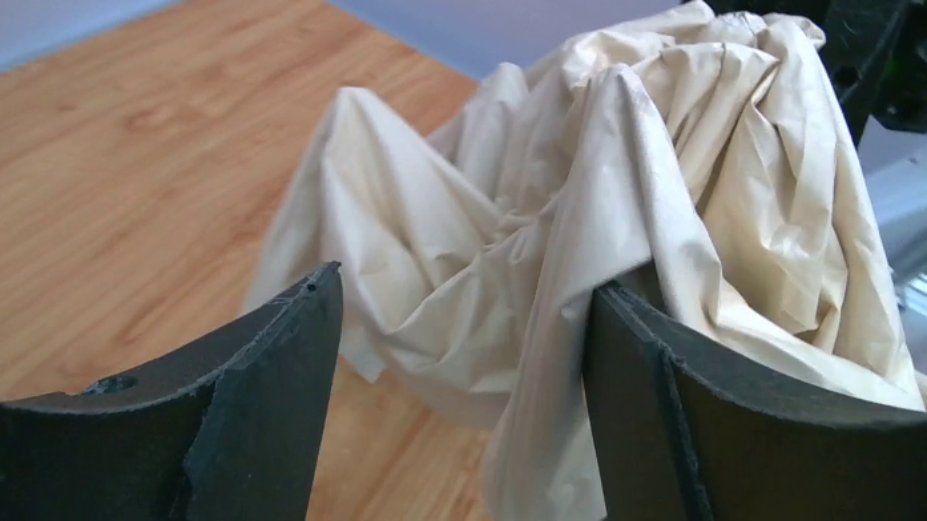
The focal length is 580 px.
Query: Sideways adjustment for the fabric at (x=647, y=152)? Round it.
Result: Right by 4 cm
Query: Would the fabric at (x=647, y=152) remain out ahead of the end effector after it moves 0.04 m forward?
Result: No
